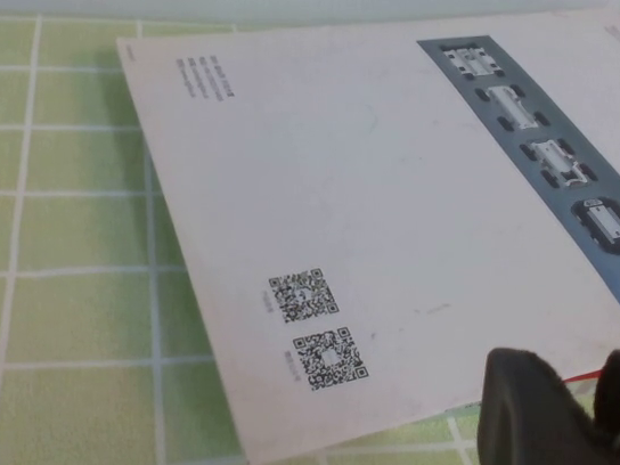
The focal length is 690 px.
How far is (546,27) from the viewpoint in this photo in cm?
38.1

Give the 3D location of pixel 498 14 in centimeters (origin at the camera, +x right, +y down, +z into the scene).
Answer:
(10.9, -12.6, 40.8)

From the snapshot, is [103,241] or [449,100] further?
[449,100]

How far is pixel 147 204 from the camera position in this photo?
27.7cm

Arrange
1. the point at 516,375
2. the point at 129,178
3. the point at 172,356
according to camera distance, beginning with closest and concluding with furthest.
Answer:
the point at 516,375, the point at 172,356, the point at 129,178

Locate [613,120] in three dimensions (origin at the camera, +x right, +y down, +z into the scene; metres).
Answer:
(0.140, -0.052, 0.325)

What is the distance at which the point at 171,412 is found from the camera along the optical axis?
0.22 meters

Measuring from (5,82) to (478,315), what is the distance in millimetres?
232

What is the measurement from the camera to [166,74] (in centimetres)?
31.3

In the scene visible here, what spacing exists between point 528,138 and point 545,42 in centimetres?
8.9

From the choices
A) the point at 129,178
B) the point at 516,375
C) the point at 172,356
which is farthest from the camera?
the point at 129,178

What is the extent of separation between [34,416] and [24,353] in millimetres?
24

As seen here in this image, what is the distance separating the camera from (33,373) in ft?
0.72

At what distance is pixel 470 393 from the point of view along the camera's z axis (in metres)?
0.22

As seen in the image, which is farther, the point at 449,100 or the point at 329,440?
the point at 449,100

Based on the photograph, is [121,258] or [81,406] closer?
[81,406]

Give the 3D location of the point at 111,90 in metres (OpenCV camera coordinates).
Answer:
(-0.092, -0.066, 0.322)

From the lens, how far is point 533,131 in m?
0.31

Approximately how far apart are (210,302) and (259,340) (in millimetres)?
22

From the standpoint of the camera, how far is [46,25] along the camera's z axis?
0.35m

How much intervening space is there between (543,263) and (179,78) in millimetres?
175

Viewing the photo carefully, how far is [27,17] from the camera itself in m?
0.35

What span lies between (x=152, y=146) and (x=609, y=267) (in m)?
0.18
